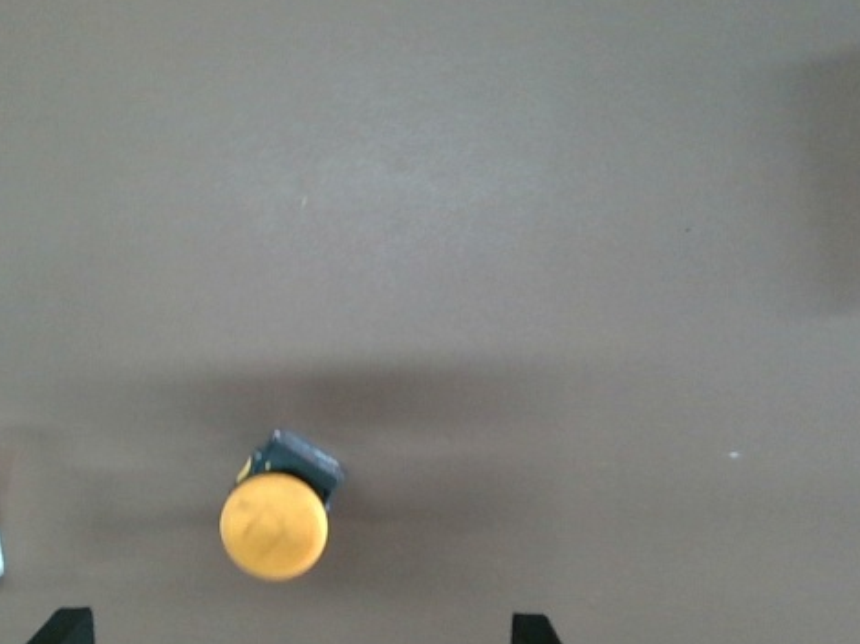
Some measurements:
Q1. Going 7.1 centimeters along the direction the fingers point: short of the yellow button still? Answer yes or no.
A1. Yes.

Q2. how much left or right till im lined up with the yellow button
(Unit: cm) No need to be exact. Positive means right.
A2. -2

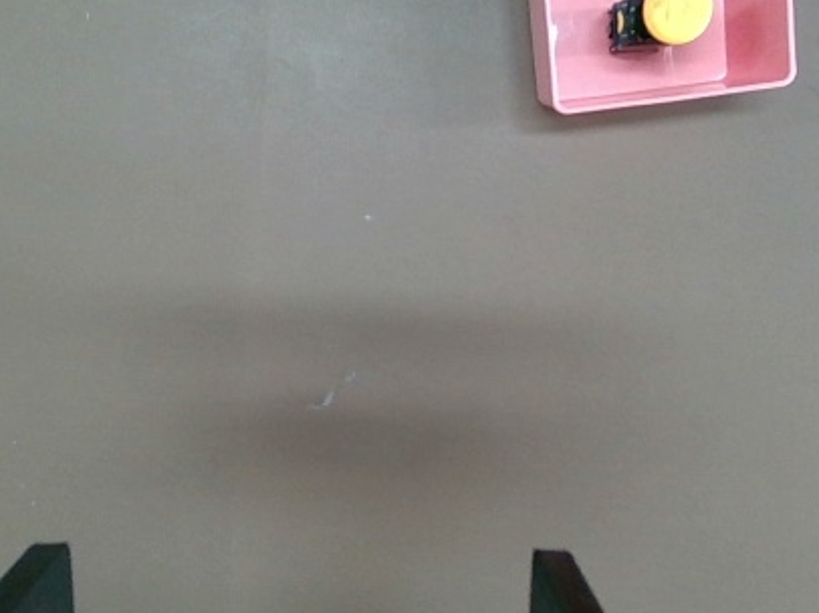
Q3. Going 58 centimeters along the direction the fingers point: short of the yellow button still? Answer yes or no.
A3. No.

Q4. how much left or right till im lined up with the yellow button
(Unit: cm) No need to be exact. Use signs: + is right.
A4. +19

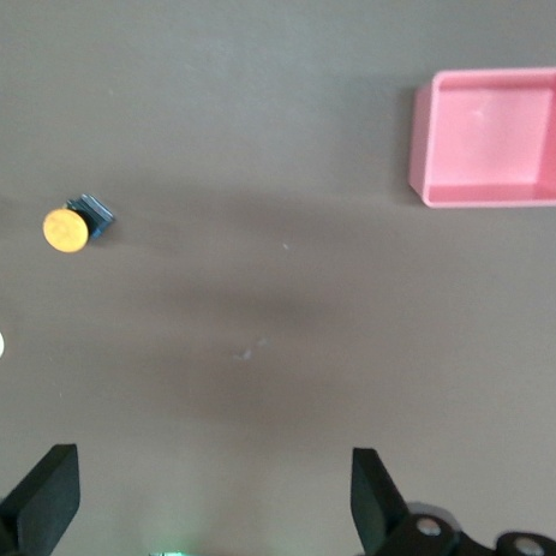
Q5. Going 40 centimeters along the direction the fingers point: short of the yellow button at (64, 227) still? Answer yes or no.
A5. No.

Q6. how much left or right till im lined up with the pink box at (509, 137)
(Unit: cm) No need to be exact. Count right as positive.
A6. +27

